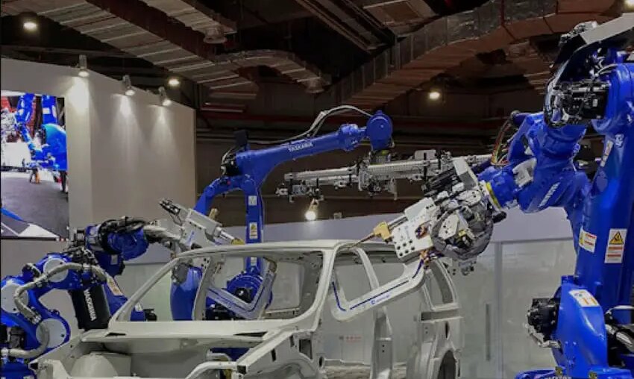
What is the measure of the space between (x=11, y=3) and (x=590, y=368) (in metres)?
6.82

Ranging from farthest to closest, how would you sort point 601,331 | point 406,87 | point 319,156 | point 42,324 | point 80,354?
point 319,156
point 406,87
point 42,324
point 80,354
point 601,331

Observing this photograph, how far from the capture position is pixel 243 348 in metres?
4.68

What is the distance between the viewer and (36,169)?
8.86 m

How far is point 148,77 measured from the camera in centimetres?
1295

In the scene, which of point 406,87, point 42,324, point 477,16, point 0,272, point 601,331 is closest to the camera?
point 0,272

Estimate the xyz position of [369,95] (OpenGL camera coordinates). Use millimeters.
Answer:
(790, 1417, -11164)

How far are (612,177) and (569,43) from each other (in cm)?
65

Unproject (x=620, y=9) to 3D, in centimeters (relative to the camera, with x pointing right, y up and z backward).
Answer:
(308, 183, -755)

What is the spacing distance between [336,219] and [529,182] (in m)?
5.29

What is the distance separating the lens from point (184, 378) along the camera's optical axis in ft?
13.6

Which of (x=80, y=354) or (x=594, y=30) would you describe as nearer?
(x=594, y=30)

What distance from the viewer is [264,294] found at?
18.7 ft

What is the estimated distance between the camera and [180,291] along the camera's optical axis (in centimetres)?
619

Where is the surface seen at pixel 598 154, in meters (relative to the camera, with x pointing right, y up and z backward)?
(2.08, 0.26, -5.49)

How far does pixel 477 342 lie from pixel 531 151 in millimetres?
4355

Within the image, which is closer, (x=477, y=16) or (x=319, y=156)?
(x=477, y=16)

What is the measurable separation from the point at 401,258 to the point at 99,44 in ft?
32.2

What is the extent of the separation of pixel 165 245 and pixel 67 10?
121 inches

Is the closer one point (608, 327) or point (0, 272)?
point (0, 272)

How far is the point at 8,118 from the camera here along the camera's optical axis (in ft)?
28.3

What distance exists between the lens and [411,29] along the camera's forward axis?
938cm

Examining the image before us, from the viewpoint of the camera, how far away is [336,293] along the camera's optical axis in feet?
14.3
